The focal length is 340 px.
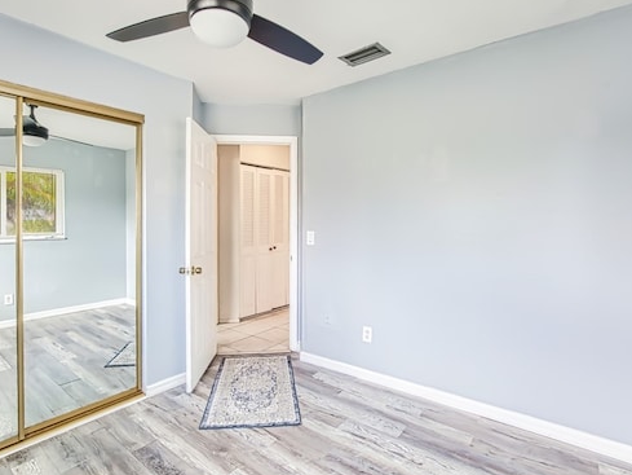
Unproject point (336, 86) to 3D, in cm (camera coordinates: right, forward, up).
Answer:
(17, 293, 131)

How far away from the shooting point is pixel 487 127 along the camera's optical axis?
7.54 ft

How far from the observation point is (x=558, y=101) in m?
2.04

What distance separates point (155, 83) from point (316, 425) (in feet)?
8.90

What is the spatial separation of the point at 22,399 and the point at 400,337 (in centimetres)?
251

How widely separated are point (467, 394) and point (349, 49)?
2.49 metres

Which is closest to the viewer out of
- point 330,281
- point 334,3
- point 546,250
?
point 334,3

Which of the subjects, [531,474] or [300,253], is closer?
[531,474]

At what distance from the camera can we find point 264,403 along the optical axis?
2.54 m

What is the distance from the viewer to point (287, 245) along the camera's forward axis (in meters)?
5.18

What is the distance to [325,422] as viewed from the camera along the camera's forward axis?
2.32 meters

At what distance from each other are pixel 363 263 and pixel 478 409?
1.29 m

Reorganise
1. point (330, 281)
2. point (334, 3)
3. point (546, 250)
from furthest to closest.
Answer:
point (330, 281), point (546, 250), point (334, 3)

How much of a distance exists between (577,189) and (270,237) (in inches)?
140

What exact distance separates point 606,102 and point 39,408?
12.5ft

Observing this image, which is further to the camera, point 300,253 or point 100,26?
point 300,253

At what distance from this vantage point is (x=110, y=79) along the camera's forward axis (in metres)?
2.34

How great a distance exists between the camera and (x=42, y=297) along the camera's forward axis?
2.20m

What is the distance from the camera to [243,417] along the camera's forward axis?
92.5 inches

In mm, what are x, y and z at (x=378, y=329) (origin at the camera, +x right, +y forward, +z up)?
(501, 2845, -742)

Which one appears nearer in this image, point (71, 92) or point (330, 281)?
point (71, 92)

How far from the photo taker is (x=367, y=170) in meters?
2.85

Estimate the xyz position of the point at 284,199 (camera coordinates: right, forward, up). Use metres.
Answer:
(-0.47, 5.12, 0.57)
